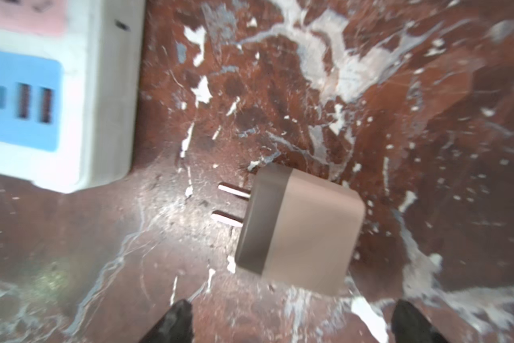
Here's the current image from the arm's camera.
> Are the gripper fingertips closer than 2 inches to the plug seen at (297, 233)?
Yep.
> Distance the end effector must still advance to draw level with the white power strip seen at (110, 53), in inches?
2.3 inches more.
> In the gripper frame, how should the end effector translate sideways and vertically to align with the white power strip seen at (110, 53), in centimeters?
Go 7.3 centimeters left and 7.3 centimeters up.
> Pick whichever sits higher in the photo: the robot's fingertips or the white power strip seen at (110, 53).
The white power strip seen at (110, 53) is higher in the photo.
